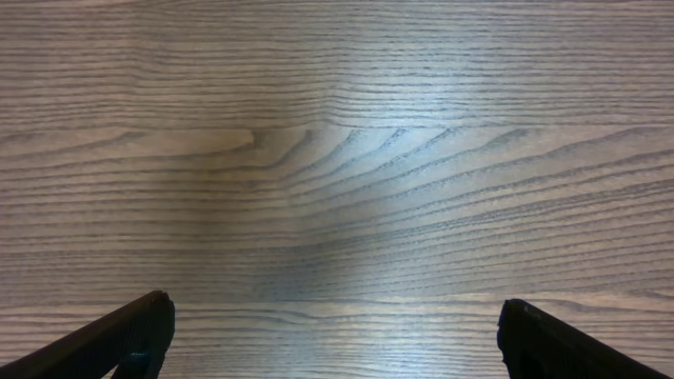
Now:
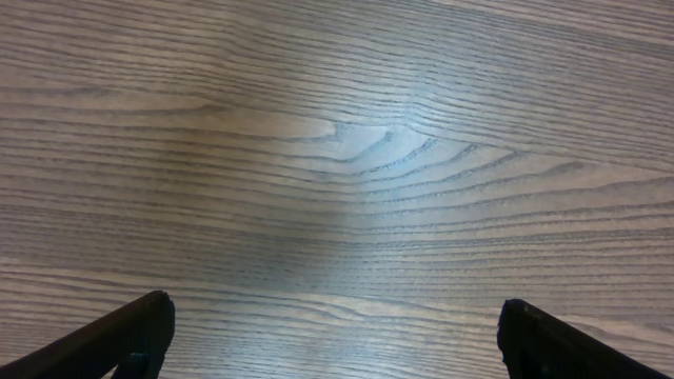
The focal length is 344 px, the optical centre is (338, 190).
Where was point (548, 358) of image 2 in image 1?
on the gripper
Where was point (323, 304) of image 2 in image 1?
[274, 311]
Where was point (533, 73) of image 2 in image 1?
[453, 43]
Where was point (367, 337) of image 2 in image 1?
[324, 339]
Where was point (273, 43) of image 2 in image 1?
[177, 62]
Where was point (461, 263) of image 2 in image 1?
[410, 253]
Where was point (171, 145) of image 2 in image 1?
[99, 177]
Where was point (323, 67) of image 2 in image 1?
[231, 77]
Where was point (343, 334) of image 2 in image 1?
[300, 338]
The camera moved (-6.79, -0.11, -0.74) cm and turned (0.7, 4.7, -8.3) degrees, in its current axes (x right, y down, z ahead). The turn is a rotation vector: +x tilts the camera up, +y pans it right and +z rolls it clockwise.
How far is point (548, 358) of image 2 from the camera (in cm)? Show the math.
Same point in image 1: it moves with the camera, so can't triangulate
Estimated depth ≈ 7.4 cm
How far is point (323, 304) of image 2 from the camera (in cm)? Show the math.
Same point in image 1: (274, 311)
Lens distortion: small
Without the rotation = (274, 311) rotated by (-0.7, -4.7, 8.3) degrees = (226, 305)
Parallax in x = 226 − 323 = -97 px
Pixels from centre = 226 − 338 = -112 px
Depth = (focal length × move right − pixels from centre × move ahead) ÷ parallax = (344 × (-6.79) − (-112) × (-0.74)) ÷ (-97) = (-2335.76 − 82.88) ÷ (-97) = -2418.64 ÷ (-97) = 24.9 cm
